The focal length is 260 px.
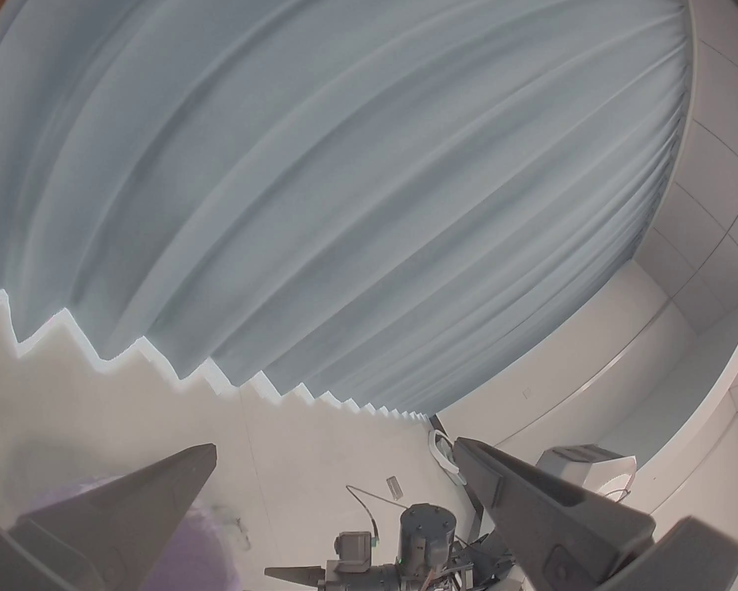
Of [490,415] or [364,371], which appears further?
[490,415]

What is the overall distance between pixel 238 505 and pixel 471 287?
0.95 meters

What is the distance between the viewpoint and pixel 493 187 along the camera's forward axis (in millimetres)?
541

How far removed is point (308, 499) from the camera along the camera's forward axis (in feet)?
2.05

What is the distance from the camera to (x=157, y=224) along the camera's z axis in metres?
0.31

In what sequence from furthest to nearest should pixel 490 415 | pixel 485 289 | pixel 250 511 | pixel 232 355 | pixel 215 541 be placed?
pixel 490 415 > pixel 485 289 > pixel 232 355 > pixel 250 511 > pixel 215 541

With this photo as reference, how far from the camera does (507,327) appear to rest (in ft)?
4.53

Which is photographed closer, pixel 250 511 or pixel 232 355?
pixel 250 511

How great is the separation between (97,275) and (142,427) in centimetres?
33.3

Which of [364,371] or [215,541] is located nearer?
[215,541]

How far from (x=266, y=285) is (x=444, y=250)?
0.49 m

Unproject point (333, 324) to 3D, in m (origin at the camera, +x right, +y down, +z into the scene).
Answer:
(-0.105, 0.086, 0.755)

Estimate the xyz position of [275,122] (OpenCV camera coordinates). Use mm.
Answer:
(-112, -228, 286)

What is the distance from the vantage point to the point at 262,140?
29.2 centimetres

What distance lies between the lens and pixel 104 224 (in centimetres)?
29.4

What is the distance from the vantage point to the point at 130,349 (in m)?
0.45

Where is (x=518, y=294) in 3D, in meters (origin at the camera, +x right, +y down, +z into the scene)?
(0.696, -0.016, 1.130)

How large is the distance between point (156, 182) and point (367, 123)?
355mm

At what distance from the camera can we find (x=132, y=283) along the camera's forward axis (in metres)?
0.33

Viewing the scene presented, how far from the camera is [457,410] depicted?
2280mm

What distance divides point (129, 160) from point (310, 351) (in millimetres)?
664

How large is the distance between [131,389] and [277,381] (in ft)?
1.52

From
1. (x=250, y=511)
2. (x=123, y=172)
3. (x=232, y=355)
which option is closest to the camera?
(x=123, y=172)
